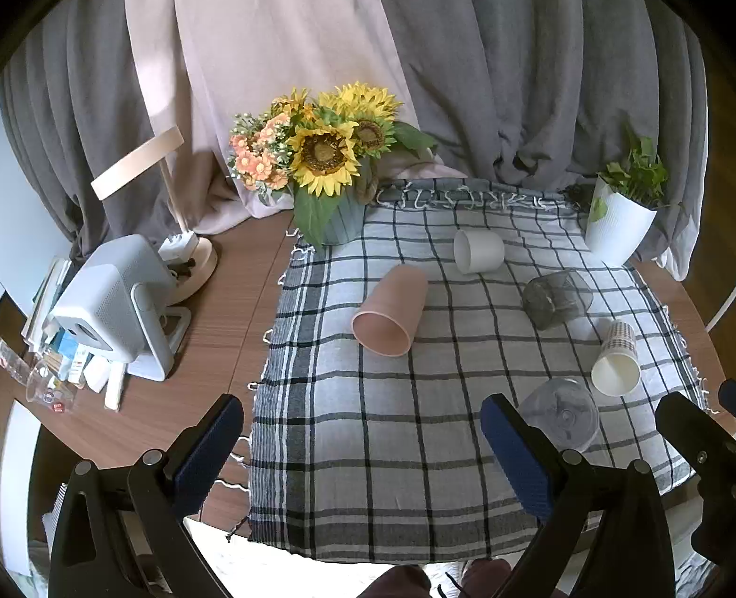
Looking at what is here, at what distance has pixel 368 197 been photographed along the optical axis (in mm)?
459

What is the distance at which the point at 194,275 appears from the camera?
44.9cm

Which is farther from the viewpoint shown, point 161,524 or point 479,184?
point 479,184

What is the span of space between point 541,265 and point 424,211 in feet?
0.82

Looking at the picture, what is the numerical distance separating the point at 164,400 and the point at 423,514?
1.210 ft

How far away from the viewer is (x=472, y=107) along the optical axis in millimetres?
405

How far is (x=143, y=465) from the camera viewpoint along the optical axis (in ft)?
0.17

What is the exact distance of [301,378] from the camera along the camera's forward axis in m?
0.33

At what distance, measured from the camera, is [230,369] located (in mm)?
354

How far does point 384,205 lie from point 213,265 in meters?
0.36

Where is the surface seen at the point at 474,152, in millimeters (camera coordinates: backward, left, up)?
(-492, -210, 291)

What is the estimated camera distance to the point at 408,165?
54.9 cm

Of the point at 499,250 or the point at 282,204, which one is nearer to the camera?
the point at 499,250

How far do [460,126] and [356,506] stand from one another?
609mm

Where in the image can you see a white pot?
(620, 215)

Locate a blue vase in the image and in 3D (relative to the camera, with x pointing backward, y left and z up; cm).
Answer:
(347, 219), at (-46.5, 3.4, 13.2)

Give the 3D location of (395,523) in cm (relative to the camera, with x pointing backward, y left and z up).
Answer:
(-21.6, -2.8, -21.3)

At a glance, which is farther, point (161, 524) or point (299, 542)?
point (299, 542)

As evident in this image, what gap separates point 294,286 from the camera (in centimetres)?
44.3

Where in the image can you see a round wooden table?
(213,324)
